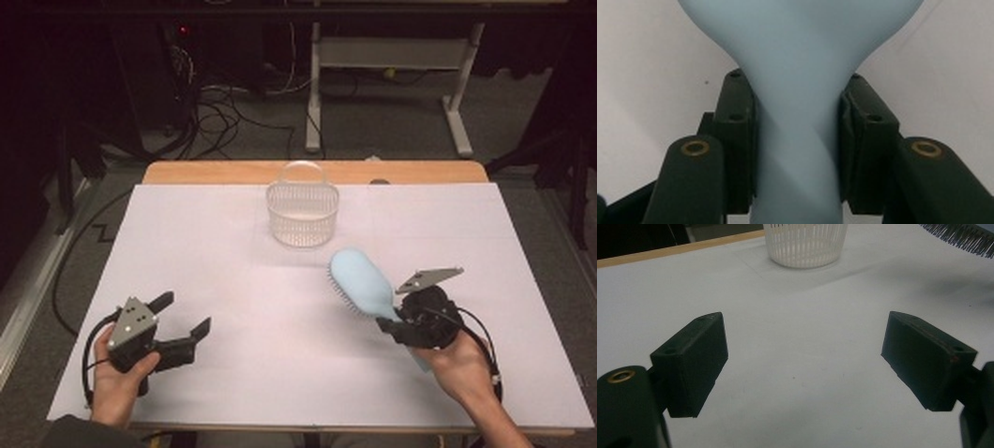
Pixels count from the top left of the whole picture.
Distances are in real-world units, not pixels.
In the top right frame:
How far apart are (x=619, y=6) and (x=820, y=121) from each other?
0.14 meters

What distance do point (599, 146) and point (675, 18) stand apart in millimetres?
73

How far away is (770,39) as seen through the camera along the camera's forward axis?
0.275 ft

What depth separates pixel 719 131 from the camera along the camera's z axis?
0.07 meters

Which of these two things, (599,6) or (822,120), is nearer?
(822,120)

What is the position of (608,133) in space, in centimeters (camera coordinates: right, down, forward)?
(-8.7, 1.0, 15.1)

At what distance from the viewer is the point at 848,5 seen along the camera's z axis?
82mm

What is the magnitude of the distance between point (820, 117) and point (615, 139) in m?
0.11

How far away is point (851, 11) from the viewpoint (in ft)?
0.27

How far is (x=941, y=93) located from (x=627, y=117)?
14.6 cm

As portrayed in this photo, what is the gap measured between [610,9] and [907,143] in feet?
0.54

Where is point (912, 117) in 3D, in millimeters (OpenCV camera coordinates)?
(52, 2, 157)

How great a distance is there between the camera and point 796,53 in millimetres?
86

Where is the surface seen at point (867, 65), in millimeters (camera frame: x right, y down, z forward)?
(34, -22, 163)

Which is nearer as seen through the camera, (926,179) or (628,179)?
(926,179)

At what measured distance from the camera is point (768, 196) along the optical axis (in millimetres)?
88

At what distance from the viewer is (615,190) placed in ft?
0.47

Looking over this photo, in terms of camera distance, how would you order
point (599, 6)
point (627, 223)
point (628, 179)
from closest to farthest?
point (627, 223)
point (628, 179)
point (599, 6)

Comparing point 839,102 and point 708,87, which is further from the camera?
point 708,87

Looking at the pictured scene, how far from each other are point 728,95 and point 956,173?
0.177 feet

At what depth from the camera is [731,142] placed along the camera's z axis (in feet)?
0.25

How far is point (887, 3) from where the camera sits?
8.5cm

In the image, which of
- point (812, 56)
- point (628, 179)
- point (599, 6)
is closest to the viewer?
point (812, 56)
